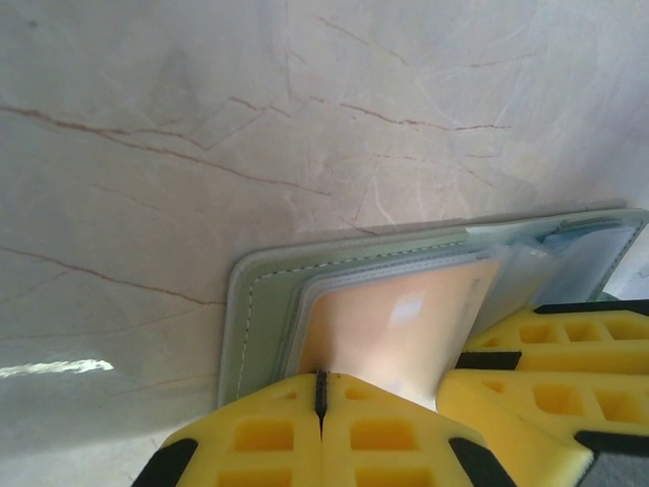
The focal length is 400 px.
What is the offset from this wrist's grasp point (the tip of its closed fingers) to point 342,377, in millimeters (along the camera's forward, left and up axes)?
(-8, -4, 7)

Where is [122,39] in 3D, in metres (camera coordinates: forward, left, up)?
(0.043, 0.022, 0.023)

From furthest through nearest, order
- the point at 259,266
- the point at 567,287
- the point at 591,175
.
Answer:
the point at 567,287, the point at 591,175, the point at 259,266

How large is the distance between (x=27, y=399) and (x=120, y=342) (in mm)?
16

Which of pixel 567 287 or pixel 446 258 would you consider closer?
pixel 446 258

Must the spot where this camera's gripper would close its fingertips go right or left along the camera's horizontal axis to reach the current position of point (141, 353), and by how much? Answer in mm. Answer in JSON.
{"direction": "left", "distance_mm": 32}

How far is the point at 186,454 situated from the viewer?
0.058 meters

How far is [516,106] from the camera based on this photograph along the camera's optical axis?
82 mm

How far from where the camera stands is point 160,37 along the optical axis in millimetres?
45

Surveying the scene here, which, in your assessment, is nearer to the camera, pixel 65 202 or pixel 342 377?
pixel 65 202

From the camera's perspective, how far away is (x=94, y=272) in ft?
0.186

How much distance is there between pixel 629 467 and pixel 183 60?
4.26 inches

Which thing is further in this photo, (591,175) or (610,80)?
(591,175)

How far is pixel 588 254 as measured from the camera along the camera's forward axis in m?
0.137

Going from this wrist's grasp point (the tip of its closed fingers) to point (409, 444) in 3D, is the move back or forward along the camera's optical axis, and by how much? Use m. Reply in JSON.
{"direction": "back", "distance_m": 0.025}

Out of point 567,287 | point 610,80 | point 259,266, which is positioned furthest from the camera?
point 567,287

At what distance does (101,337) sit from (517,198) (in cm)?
9.8

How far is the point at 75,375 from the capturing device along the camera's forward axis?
0.065 meters

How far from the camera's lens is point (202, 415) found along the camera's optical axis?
88 mm

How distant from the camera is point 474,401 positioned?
10.5 centimetres

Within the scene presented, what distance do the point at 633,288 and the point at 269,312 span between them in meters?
0.227

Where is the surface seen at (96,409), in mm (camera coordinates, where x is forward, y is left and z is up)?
(71, 40, -30)

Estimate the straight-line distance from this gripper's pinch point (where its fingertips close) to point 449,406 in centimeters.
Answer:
4.4

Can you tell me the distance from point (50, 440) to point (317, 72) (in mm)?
77

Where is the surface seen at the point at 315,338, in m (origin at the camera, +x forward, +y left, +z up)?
(0.085, 0.001, -0.020)

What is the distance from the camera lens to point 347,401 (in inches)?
2.94
